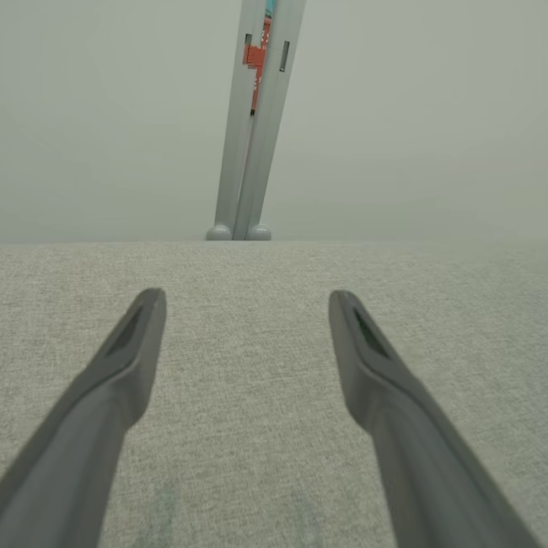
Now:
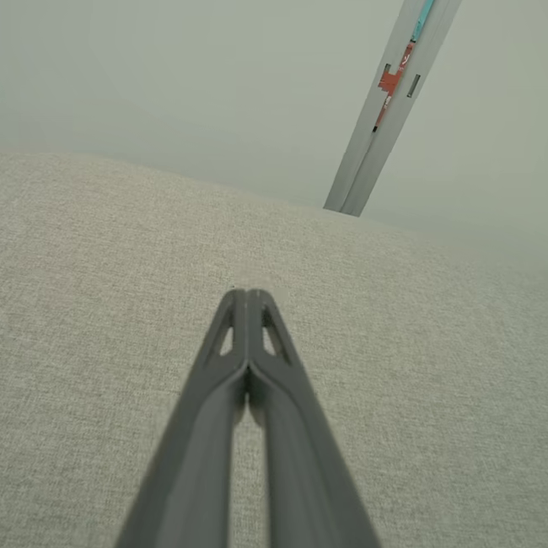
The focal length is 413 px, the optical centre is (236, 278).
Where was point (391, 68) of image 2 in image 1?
[253, 39]
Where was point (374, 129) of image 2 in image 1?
[252, 113]
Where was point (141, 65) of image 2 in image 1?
out of view
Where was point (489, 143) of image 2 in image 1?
[380, 109]
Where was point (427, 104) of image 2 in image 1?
[303, 75]
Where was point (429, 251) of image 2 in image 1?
[359, 276]
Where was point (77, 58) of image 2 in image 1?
out of view
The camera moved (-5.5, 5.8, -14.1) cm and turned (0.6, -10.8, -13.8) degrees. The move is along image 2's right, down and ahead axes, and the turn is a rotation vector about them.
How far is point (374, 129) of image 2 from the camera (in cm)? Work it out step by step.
Match in image 1: (252, 113)
Lens distortion: small
With the camera's turn undone = (252, 113) rotated by (-0.6, 10.8, 13.8) degrees = (371, 131)
Parallax in x = 371 - 374 = -3 px, too small to triangulate
Depth by eye ~ 69.8 cm
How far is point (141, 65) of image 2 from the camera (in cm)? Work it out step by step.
Match in image 1: out of view, so can't triangulate
Depth by eye ~ 64.8 cm
